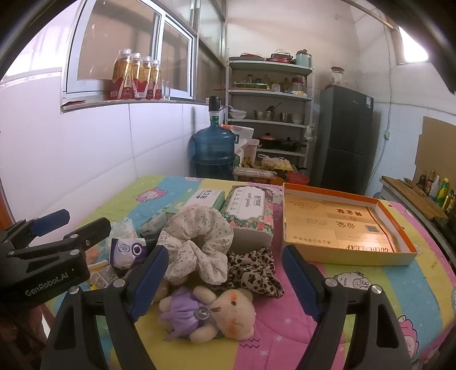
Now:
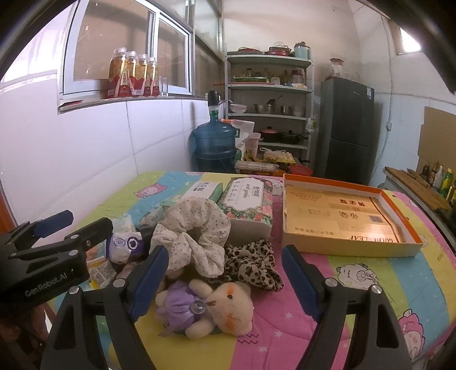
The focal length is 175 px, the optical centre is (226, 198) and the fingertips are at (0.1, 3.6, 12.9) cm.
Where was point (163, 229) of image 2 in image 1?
[167, 236]
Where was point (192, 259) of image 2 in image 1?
[197, 266]
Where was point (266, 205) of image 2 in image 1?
[267, 214]
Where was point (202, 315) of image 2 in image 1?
[206, 321]
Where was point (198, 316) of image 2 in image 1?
[202, 321]
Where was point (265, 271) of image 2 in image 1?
[266, 279]
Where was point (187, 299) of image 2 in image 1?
[191, 305]
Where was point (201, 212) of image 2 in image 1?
[205, 220]
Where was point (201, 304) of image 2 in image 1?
[205, 310]
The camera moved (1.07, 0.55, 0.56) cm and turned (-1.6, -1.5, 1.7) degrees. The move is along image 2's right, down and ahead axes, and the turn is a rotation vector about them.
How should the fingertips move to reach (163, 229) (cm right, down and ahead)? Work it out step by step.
In image 1: (167, 236)
Lens distortion: too large to triangulate
Depth by eye ≈ 19.4 cm
Right of the camera ≈ -7.3 cm
Down from the camera ≈ 3.6 cm
Offset = (right, down, depth) - fingertips = (-7.3, 3.6, 19.4) - (0.1, 3.6, 12.9) = (-7.4, 0.0, 6.5) cm
Would closing now pinch that exact spot? no
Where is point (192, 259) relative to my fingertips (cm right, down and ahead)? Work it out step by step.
In image 1: (197, 266)
Lens distortion: small
Corrected for the turn = (197, 266) rotated by (1.6, 1.5, -1.7) degrees = (204, 261)
Shift in x = 204 - 192 = 12 px
Pixels from centre = 204 - 226 = -22 px
Depth = (focal length * move right - pixels from centre * move ahead) / shift = (175 * 1.07 - (-22) * 0.56) / 12 = (187.25 - (-12.32)) / 12 = 199.57 / 12 = 16.6 cm
Right of the camera ≈ -3.4 cm
Down from the camera ≈ 6.1 cm
Offset = (right, down, depth) - fingertips = (-3.4, 6.1, 16.6) - (0.1, 3.6, 12.9) = (-3.5, 2.5, 3.7) cm
Would closing now pinch that exact spot? no
